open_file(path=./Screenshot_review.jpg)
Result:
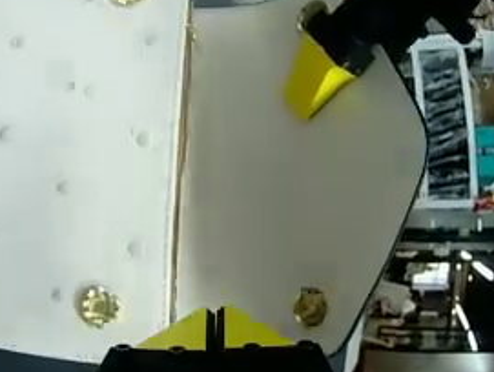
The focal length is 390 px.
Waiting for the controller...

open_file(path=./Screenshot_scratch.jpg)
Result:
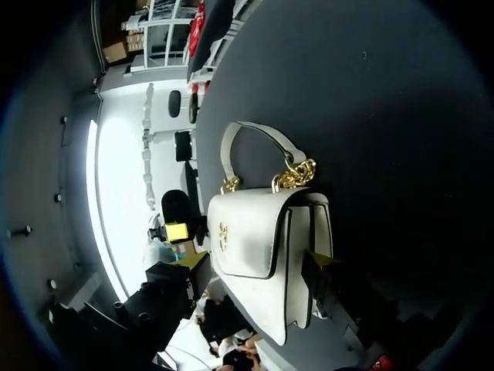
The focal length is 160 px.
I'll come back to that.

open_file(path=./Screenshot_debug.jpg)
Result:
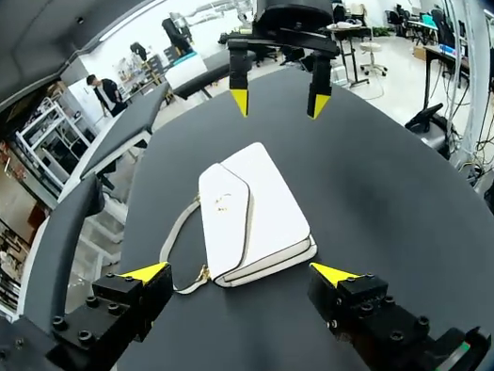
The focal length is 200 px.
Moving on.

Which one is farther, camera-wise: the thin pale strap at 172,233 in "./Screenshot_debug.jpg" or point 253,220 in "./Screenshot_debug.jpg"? Of the thin pale strap at 172,233 in "./Screenshot_debug.jpg" and point 253,220 in "./Screenshot_debug.jpg", the camera is farther from the thin pale strap at 172,233 in "./Screenshot_debug.jpg".
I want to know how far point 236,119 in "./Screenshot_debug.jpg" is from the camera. Point 236,119 in "./Screenshot_debug.jpg" has a depth from the camera of 578 mm.
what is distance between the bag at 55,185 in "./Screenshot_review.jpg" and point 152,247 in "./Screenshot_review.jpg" The bag at 55,185 in "./Screenshot_review.jpg" and point 152,247 in "./Screenshot_review.jpg" are 51 mm apart.
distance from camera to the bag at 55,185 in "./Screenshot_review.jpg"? The distance from the camera to the bag at 55,185 in "./Screenshot_review.jpg" is 153 mm.
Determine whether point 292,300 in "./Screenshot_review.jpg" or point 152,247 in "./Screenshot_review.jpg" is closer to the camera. Of point 292,300 in "./Screenshot_review.jpg" and point 152,247 in "./Screenshot_review.jpg", the lower depth value goes to point 152,247 in "./Screenshot_review.jpg".
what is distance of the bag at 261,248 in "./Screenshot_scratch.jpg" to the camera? The camera sees the bag at 261,248 in "./Screenshot_scratch.jpg" at a depth of 104 mm.
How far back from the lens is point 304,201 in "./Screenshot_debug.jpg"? Looking through the camera, point 304,201 in "./Screenshot_debug.jpg" is about 304 mm away.
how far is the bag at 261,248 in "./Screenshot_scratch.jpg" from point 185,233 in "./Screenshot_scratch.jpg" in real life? The distance of point 185,233 in "./Screenshot_scratch.jpg" from the bag at 261,248 in "./Screenshot_scratch.jpg" is about 153 mm.
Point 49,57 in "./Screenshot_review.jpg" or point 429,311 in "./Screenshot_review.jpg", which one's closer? Of point 429,311 in "./Screenshot_review.jpg" and point 49,57 in "./Screenshot_review.jpg", the one in front from the camera's view is point 49,57 in "./Screenshot_review.jpg".
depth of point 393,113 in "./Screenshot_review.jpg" Judging by eye, point 393,113 in "./Screenshot_review.jpg" is 162 mm from the camera.
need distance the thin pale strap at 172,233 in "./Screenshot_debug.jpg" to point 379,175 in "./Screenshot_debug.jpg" The thin pale strap at 172,233 in "./Screenshot_debug.jpg" and point 379,175 in "./Screenshot_debug.jpg" are 382 mm apart.
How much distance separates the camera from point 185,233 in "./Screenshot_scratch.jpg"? The z-distance from the camera to point 185,233 in "./Screenshot_scratch.jpg" is 214 mm.
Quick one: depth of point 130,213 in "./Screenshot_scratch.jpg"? The photo places point 130,213 in "./Screenshot_scratch.jpg" at a depth of 1872 mm.
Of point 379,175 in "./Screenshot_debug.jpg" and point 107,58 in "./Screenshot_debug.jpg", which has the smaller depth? When point 379,175 in "./Screenshot_debug.jpg" and point 107,58 in "./Screenshot_debug.jpg" are compared by distance to the camera, the closer is point 379,175 in "./Screenshot_debug.jpg".
